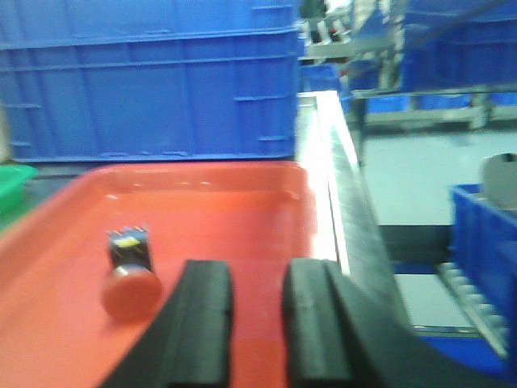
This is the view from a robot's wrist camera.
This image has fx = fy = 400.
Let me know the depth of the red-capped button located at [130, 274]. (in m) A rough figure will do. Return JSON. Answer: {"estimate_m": 0.26}
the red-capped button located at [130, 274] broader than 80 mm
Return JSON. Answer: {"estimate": false}
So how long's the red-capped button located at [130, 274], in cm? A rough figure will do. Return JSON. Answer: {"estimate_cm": 7}
